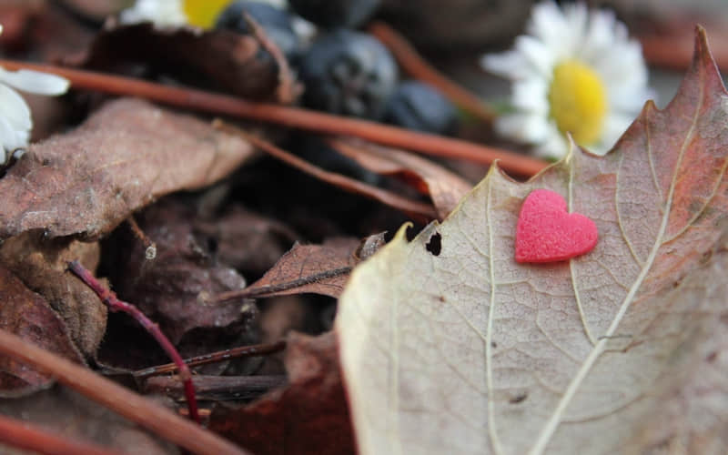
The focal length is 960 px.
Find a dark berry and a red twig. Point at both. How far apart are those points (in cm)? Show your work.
Dark berry: pixel (348, 75), depth: about 11.6 cm
Red twig: pixel (146, 326), depth: about 7.5 cm
Difference in the image plane: about 3.0 cm
Depth difference = 11.6 - 7.5 = 4.1 cm
Straight-line distance = sqrt(difference in the image plane^2 + depth difference^2) = sqrt(3.0^2 + 4.1^2) = 5.1 cm
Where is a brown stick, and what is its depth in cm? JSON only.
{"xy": [338, 178], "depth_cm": 10.0}
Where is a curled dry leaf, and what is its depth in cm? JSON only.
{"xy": [187, 57], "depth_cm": 11.0}
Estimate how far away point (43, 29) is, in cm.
14.0
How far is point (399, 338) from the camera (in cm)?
7.3
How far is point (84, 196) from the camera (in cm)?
8.4
